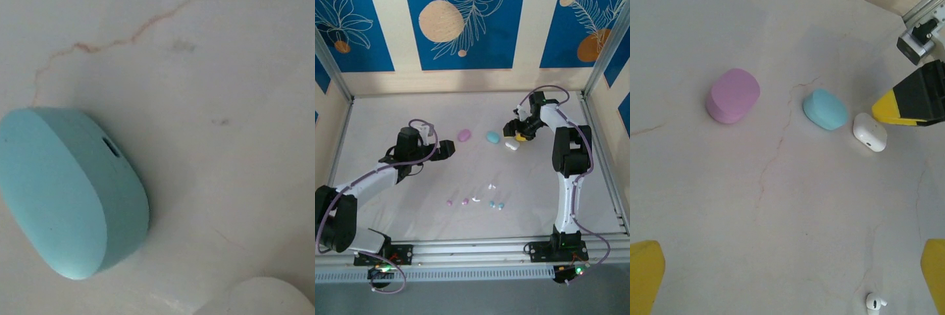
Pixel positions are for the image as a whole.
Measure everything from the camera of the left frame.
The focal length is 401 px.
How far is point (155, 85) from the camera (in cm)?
12.1
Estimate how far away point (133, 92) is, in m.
0.127
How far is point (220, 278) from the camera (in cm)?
12.5
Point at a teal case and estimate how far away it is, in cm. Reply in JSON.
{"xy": [67, 192], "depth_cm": 11.6}
